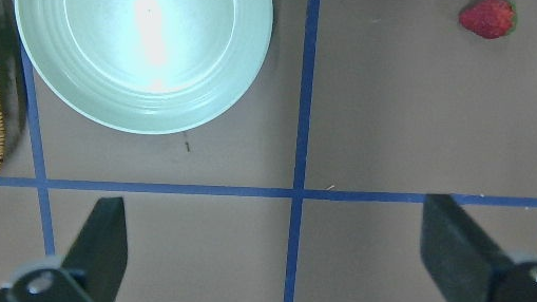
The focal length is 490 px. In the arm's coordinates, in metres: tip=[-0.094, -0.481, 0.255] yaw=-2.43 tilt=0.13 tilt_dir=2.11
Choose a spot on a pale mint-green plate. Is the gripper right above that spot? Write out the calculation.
Pale mint-green plate: pixel (145, 1)
Spot straight below the gripper: (265, 35)
Error right in the picture ≈ -0.094 m
Error up in the picture ≈ 0.024 m
Picture right, in the arm's axes = (cos(yaw), sin(yaw)) = (cos(-2.43), sin(-2.43)) = (-0.757, -0.653)
Picture up, in the arm's axes = (-sin(yaw), cos(yaw)) = (0.653, -0.757)
Move = error right × picture right + error up × picture up = -0.094 × (-0.757, -0.653) + 0.024 × (0.653, -0.757) = (0.087, 0.043) m
Goal = tip + move = (-0.094, -0.481) + (0.087, 0.043) = (-0.007, -0.438) m
Distance to move = √(0.087² + 0.043²) = 0.097 m
Lined up (within 0.02 m)? 0.097 ≥ 0.02, so no
